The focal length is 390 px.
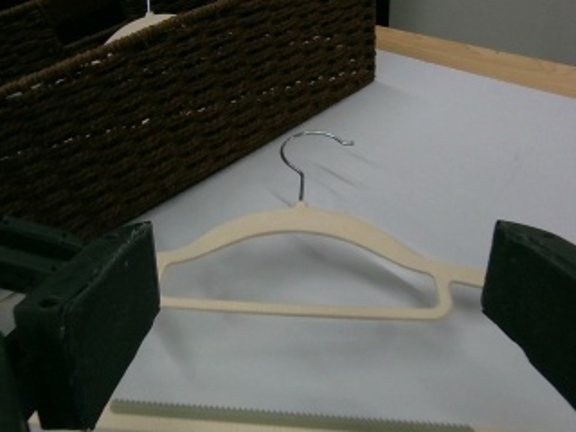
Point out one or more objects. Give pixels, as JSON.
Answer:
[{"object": "hanger", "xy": [310, 220]}]

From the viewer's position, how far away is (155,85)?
268 millimetres

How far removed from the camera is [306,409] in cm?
18.6

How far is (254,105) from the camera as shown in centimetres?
32.3

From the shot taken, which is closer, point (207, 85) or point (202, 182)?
point (207, 85)

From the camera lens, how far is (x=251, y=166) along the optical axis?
1.097 feet

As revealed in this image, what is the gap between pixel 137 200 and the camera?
0.30 m

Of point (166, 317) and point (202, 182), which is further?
point (202, 182)

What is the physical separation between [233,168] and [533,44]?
131.0cm

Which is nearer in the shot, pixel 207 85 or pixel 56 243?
pixel 56 243

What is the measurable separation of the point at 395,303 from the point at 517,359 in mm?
62

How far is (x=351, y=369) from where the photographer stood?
7.70 inches

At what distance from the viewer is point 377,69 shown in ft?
1.38

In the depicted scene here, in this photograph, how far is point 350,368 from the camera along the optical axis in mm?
197

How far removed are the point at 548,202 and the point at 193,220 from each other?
244 mm

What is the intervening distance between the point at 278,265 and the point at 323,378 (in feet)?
0.26

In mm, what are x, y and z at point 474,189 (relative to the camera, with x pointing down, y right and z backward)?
(-18, 128, -269)

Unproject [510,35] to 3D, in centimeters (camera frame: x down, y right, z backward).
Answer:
(-58.2, 71.4, -125.2)
